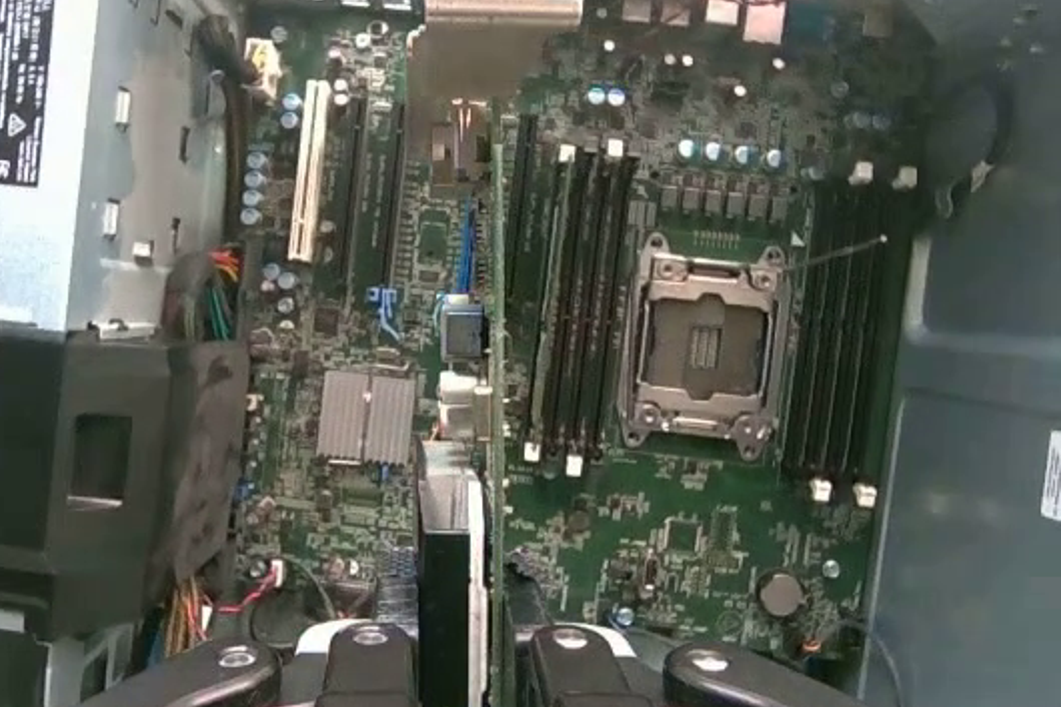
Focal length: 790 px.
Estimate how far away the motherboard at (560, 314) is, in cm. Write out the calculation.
Physical size ≈ 31.1 cm
Edges: (241, 299), (895, 330)
Size in the image = √((895 - 241)² + (330 - 299)²) = 655 px
Depth = focal length × physical size / size in the image = 790 × 31.1 / 655 = 37.5 cm
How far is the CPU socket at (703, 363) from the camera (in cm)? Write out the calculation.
Physical size ≈ 8.4 cm
Edges: (696, 436), (714, 260)
Size in the image = √((714 - 696)² + (436 - 260)²) = 177 px
Depth = focal length × physical size / size in the image = 790 × 8.4 / 177 = 37.5 cm
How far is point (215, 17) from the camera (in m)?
0.329
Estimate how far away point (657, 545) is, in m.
0.382
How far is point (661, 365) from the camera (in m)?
0.376
